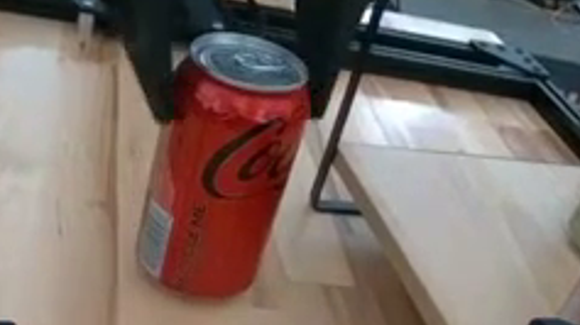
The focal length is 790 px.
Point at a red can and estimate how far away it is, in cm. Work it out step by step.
Position in the image: (221, 167)
Edges: (193, 297), (256, 38)
Size in the image = sqrt((256 - 193)**2 + (297 - 38)**2) = 267 px
True size ~ 13.1 cm
Distance from the camera = focal length * true size / size in the image = 790 * 13.1 / 267 = 38.8 cm
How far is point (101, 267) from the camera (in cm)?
41.0
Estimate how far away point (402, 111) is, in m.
0.658
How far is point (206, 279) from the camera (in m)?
0.395
